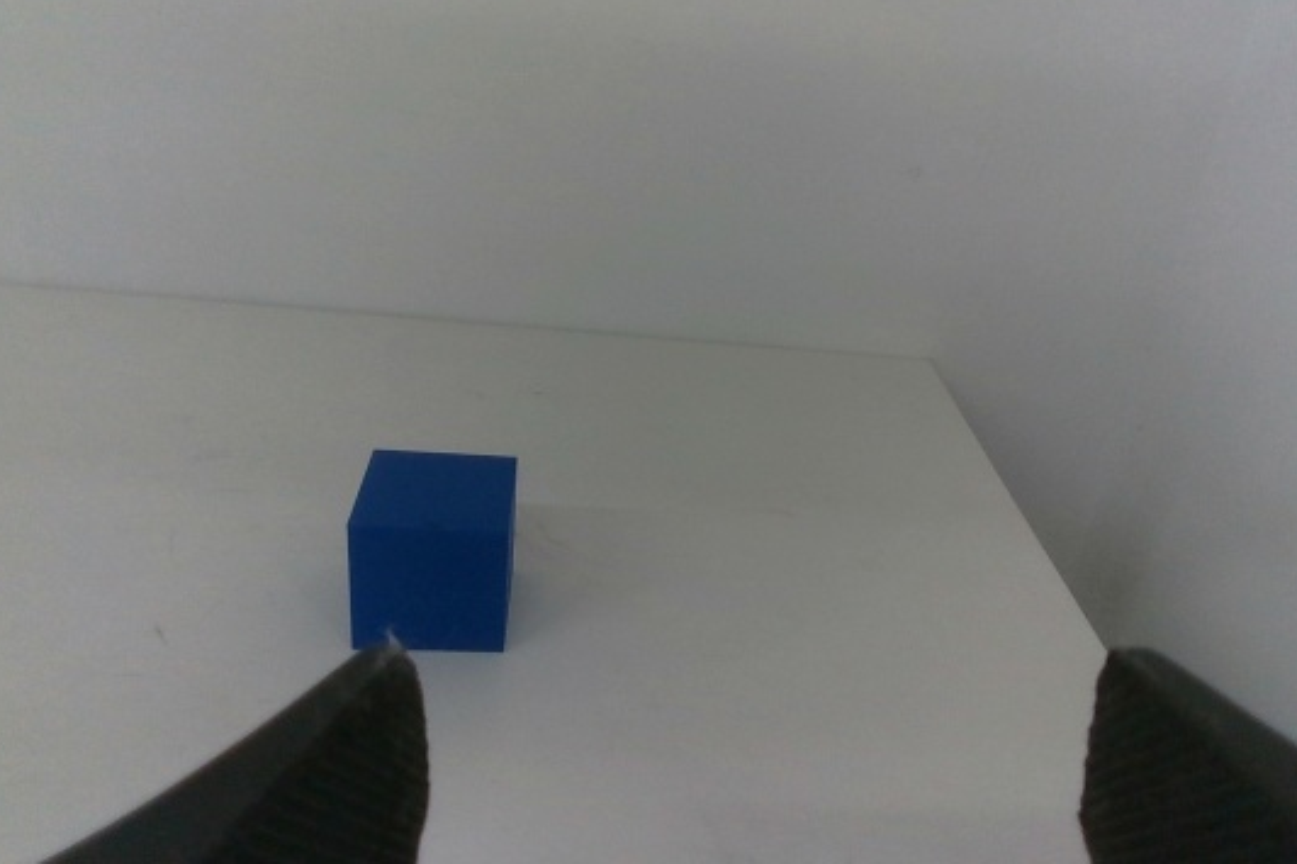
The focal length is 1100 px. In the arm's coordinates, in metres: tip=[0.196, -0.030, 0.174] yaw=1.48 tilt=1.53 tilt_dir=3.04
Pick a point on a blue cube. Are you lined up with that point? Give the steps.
Blue cube: at (434, 553)
Spot straight below the gripper: below the image
Error right in the image ≈ -0.084 m
Error up in the image ≈ 0.222 m
Image right, in the arm's axes = (cos(yaw), sin(yaw)) = (cos(1.48), sin(1.48)) = (0.091, 0.996)
Image up, in the arm's axes = (-sin(yaw), cos(yaw)) = (-0.996, 0.091)
Move = error right × image right + error up × image up = -0.084 × (0.091, 0.996) + 0.222 × (-0.996, 0.091) = (-0.229, -0.063) m
Goal = tip + move = (0.196, -0.030) + (-0.229, -0.063) = (-0.033, -0.093) m
Distance to move = √((-0.229)² + (-0.063)²) = 0.238 m
Lined up (within 0.02 m)? 0.238 ≥ 0.02, so no
